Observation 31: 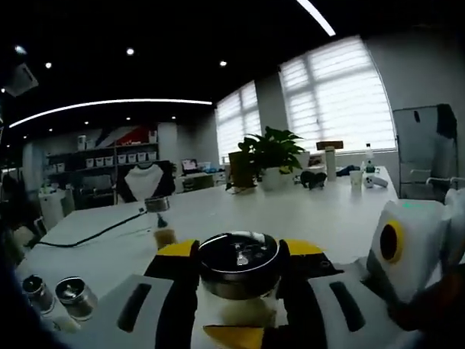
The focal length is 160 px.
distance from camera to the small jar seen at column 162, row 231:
0.30 meters
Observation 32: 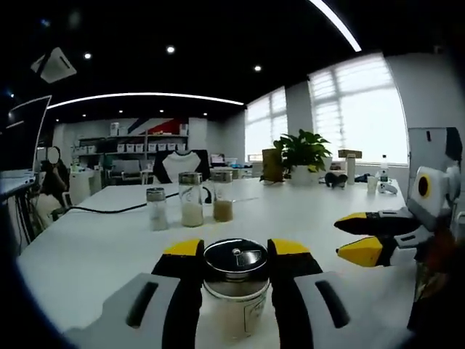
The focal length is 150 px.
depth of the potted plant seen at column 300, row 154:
0.91 meters
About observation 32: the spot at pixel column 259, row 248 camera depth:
0.09 meters
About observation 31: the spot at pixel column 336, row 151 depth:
1.92 meters
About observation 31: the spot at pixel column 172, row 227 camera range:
0.32 meters
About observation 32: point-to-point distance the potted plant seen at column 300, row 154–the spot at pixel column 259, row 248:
0.91 meters
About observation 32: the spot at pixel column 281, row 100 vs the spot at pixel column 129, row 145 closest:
the spot at pixel column 281, row 100
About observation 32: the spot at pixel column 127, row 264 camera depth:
0.15 meters
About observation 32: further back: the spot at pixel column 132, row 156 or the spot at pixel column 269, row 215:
the spot at pixel column 132, row 156
